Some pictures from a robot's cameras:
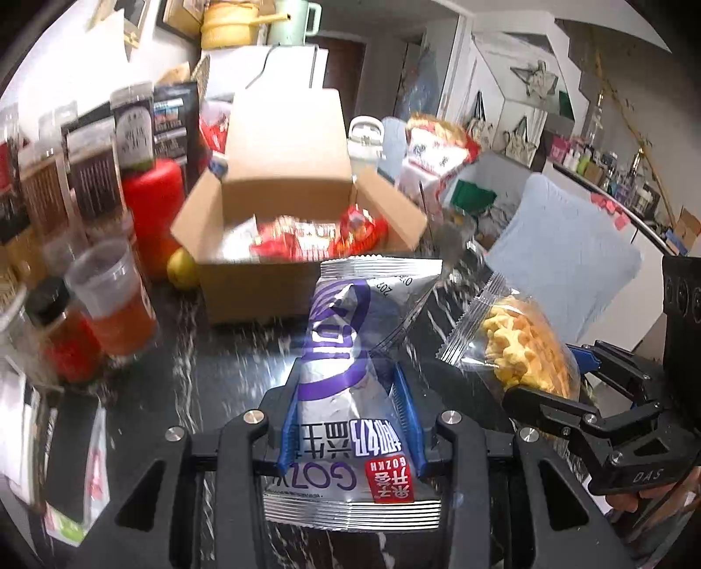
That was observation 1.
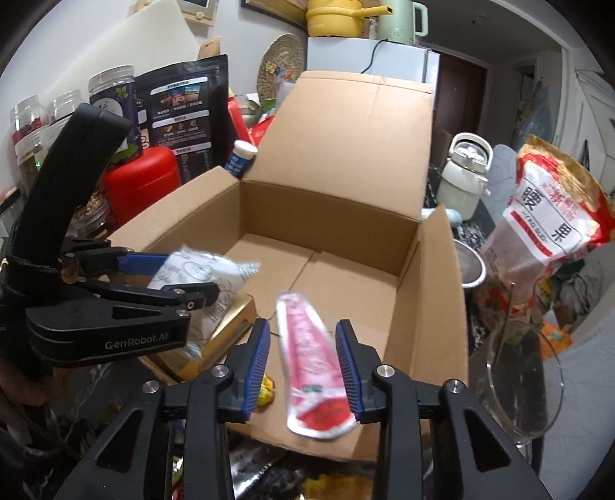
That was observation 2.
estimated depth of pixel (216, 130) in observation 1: 478 millimeters.
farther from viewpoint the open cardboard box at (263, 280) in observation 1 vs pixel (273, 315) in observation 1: Pixel (273, 315) in observation 1.
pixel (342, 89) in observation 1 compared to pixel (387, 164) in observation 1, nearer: Pixel (387, 164) in observation 1.
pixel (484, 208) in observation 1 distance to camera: 1959 millimeters.
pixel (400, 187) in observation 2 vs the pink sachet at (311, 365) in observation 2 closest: The pink sachet at (311, 365) in observation 2.
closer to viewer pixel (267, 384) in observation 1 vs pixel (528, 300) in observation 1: Pixel (528, 300) in observation 1.
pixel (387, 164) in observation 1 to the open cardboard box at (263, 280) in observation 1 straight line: 821 millimeters.
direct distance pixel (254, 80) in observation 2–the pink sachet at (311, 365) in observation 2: 822 millimeters.
